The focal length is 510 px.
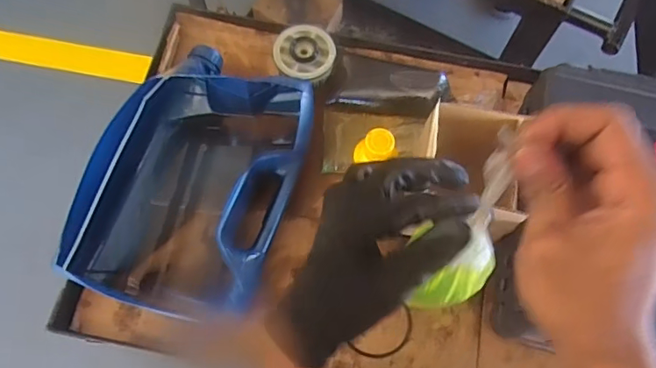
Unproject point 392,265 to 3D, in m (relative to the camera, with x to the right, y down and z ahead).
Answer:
(0.044, 0.056, 0.350)

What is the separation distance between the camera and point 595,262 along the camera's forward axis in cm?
25.5

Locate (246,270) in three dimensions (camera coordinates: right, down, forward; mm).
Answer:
(-87, 93, 551)

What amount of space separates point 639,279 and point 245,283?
1.240 ft

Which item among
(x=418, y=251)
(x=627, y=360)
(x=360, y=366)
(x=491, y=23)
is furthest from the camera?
(x=491, y=23)

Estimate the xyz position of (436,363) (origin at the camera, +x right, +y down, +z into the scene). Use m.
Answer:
(0.127, 0.210, 0.598)

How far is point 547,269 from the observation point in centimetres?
26.5

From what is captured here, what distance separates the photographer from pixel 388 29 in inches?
64.59

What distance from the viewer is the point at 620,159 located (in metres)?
0.25

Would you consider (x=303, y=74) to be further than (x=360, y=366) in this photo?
Yes

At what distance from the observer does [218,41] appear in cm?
74.0

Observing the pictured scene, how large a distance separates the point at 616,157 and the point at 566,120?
30 millimetres

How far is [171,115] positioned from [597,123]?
1.811 feet

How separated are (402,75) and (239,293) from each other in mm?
362

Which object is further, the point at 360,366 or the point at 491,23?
the point at 491,23

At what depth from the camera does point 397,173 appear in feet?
1.23

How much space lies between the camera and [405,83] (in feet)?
2.26

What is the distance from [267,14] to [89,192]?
1.19m

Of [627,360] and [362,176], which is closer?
[627,360]

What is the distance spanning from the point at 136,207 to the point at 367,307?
40.0 centimetres

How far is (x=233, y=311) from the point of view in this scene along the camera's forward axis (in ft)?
1.71

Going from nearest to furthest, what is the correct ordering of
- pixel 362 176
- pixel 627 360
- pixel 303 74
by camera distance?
pixel 627 360 < pixel 362 176 < pixel 303 74

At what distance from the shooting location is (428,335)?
1.999ft
